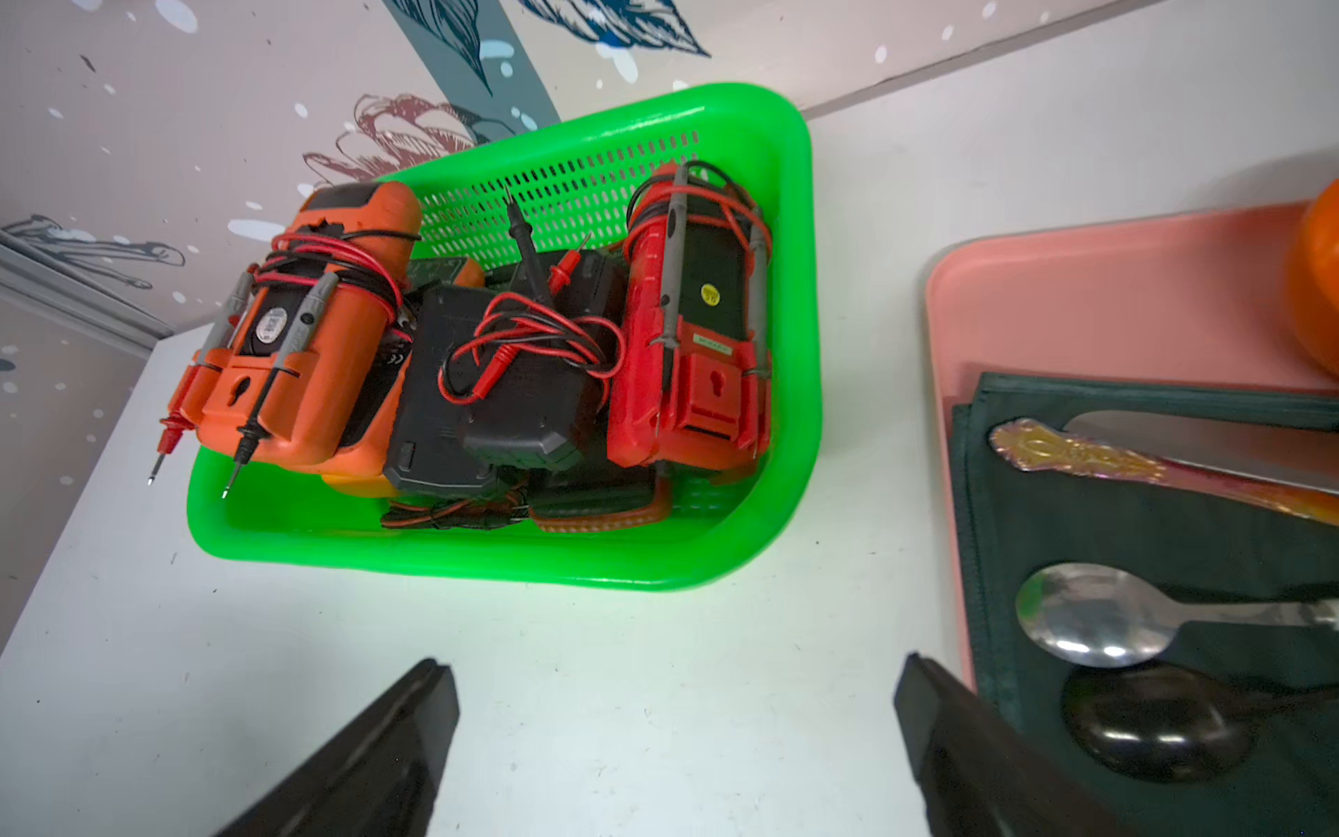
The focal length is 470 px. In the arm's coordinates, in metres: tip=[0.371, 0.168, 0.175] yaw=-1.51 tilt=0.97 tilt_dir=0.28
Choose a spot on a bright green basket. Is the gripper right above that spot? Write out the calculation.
Bright green basket: pixel (506, 562)
Spot straight below the gripper: (773, 677)
Offset right in the image ~ -0.096 m
Offset up in the image ~ 0.040 m
Image right, in the arm's axes = (cos(yaw), sin(yaw)) = (cos(-1.51), sin(-1.51)) = (0.061, -0.998)
Image up, in the arm's axes = (-sin(yaw), cos(yaw)) = (0.998, 0.061)
Move = offset right * image right + offset up * image up = -0.096 * (0.061, -0.998) + 0.040 * (0.998, 0.061) = (0.034, 0.098) m
New position = tip + move = (0.371, 0.168) + (0.034, 0.098) = (0.405, 0.266) m
Distance to move = sqrt(0.034**2 + 0.098**2) = 0.104 m
Lined up (within 0.02 m)? 0.104 >= 0.02, so no
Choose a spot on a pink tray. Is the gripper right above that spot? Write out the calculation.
Pink tray: pixel (1088, 290)
Spot straight below the gripper: (773, 677)
Offset right in the image ~ 0.188 m
Offset up in the image ~ 0.177 m
Image right, in the arm's axes = (cos(yaw), sin(yaw)) = (cos(-1.51), sin(-1.51)) = (0.061, -0.998)
Image up, in the arm's axes = (-sin(yaw), cos(yaw)) = (0.998, 0.061)
Move = offset right * image right + offset up * image up = 0.188 * (0.061, -0.998) + 0.177 * (0.998, 0.061) = (0.188, -0.177) m
New position = tip + move = (0.371, 0.168) + (0.188, -0.177) = (0.559, -0.009) m
Distance to move = sqrt(0.188**2 + (-0.177)**2) = 0.258 m
Lined up (within 0.02 m)? 0.258 >= 0.02, so no
